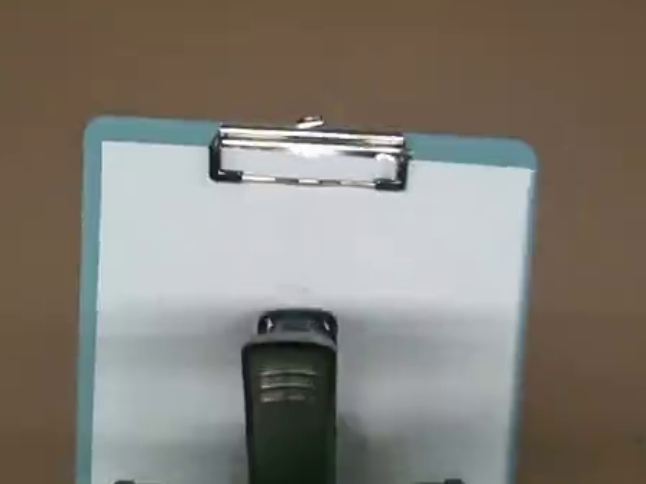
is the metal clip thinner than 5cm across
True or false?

True

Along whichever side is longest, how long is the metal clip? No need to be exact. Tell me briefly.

close to 10cm

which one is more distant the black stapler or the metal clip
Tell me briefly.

The metal clip, I'd say.

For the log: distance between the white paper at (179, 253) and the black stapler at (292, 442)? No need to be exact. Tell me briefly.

Looks like 12cm.

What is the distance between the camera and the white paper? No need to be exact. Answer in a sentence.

I'd estimate 27cm.

